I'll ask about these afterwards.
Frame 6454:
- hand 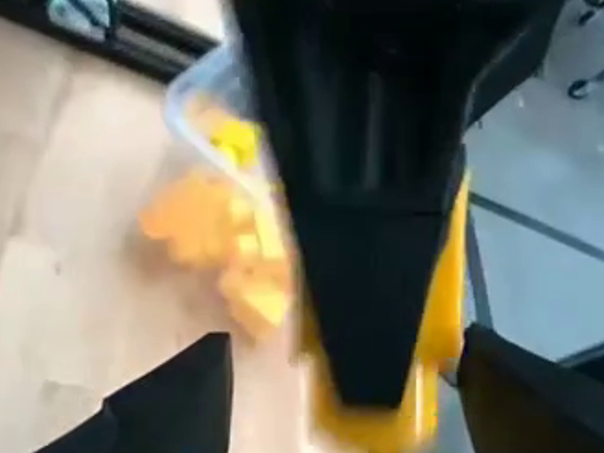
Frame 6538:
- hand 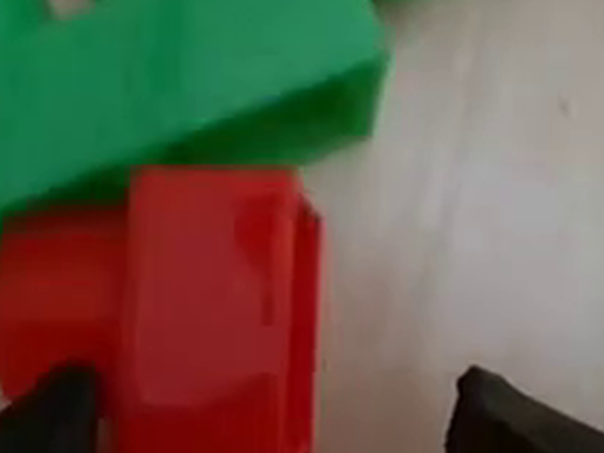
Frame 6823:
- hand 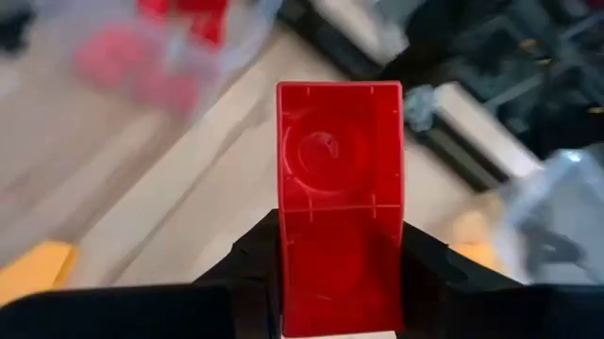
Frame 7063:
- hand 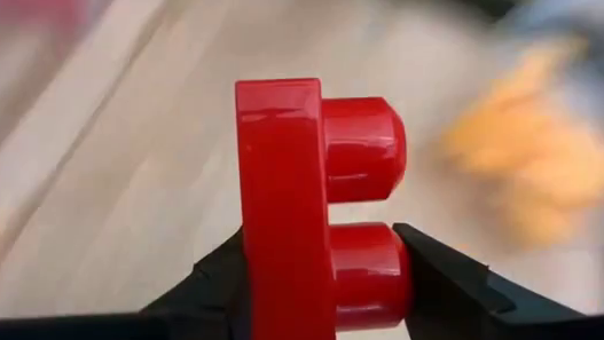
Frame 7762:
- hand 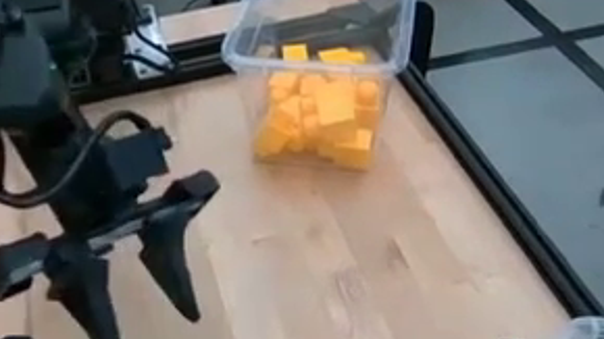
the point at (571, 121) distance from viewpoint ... 2231 mm
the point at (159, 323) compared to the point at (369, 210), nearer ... the point at (159, 323)
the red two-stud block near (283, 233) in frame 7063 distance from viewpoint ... 81 mm
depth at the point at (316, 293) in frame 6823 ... 78 mm
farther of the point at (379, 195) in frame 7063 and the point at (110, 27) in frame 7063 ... the point at (110, 27) in frame 7063
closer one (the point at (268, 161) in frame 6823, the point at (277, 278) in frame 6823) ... the point at (277, 278) in frame 6823
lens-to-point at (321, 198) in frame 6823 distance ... 75 mm
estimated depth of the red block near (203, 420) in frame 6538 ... 87 mm
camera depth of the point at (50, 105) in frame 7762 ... 400 mm
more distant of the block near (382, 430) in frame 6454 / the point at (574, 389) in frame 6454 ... the block near (382, 430) in frame 6454
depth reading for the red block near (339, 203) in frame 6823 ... 75 mm
